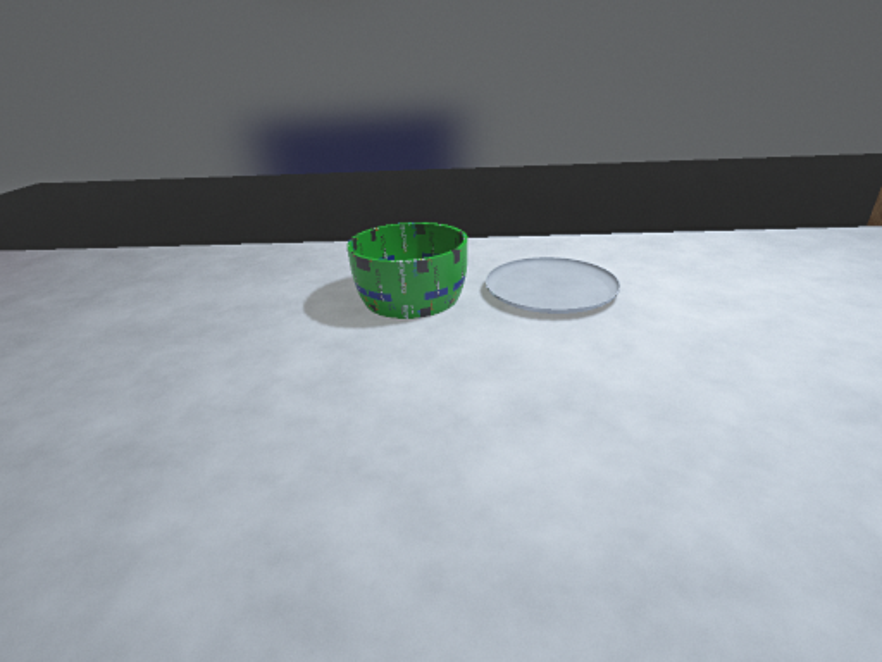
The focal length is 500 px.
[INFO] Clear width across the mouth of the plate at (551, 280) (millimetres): 155
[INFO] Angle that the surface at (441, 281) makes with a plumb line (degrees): 6
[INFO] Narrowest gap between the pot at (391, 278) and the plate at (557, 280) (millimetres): 26
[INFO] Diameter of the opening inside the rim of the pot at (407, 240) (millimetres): 129
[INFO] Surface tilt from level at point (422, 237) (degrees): 88
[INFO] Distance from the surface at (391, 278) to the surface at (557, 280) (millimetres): 222
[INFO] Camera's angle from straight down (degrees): 61
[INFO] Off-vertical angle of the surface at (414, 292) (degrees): 8
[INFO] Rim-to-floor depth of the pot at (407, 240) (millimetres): 69
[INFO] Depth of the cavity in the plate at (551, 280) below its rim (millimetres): 10
